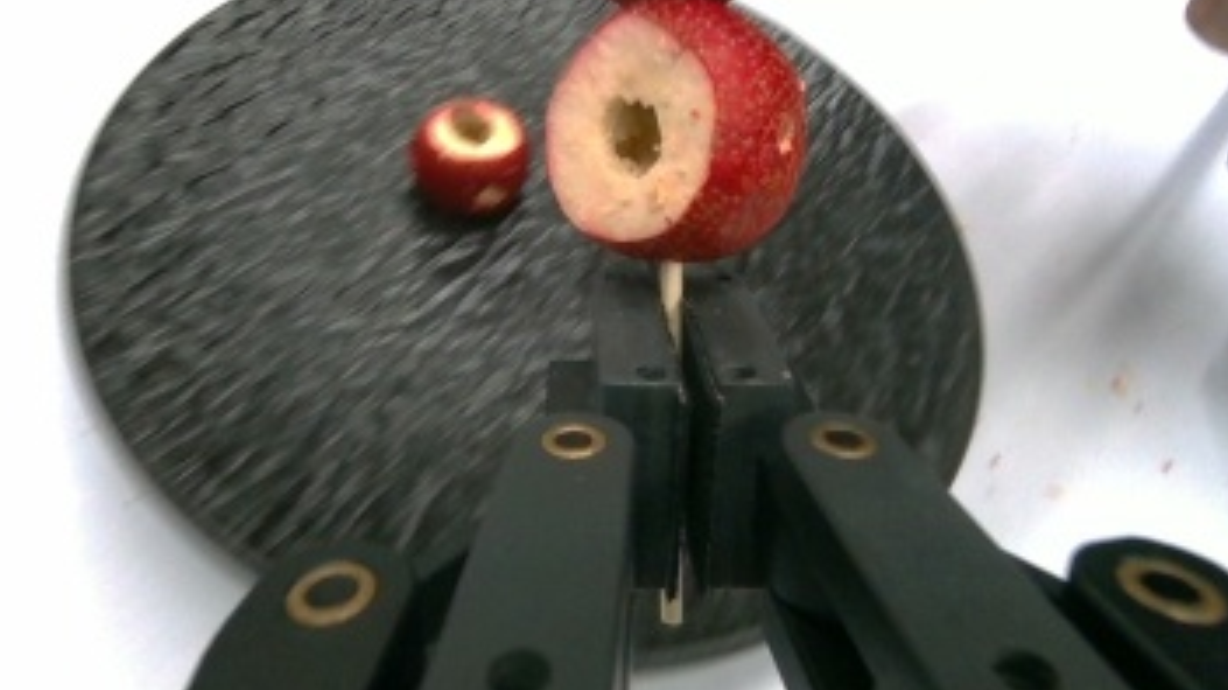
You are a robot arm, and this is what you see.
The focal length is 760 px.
If pixel size alone were used to judge real size, would that method underestimate or overestimate the smaller cored fruit at 470,145 relative to the red fruit at 676,141?
underestimate
Should I advise someone starting from the smaller cored fruit at 470,145 to search to the left in the image for the red fruit at 676,141?
no
If a hook dragged the black slate plate at 327,330 horizontally until it reached the nearer side edge of the picture, would it move left or right?
left
